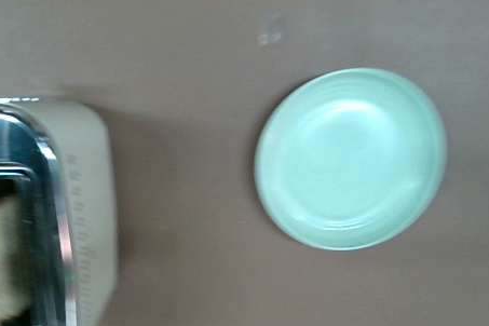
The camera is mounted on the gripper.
The gripper's maximum opening is 9cm. Is the blue plate seen at (352, 151) too wide to go between the fingers? Return JSON.
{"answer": true}
Considering only horizontal position, should the blue plate seen at (352, 151) be moved right or left to be centred in the frame? Return JSON.
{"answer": "left"}
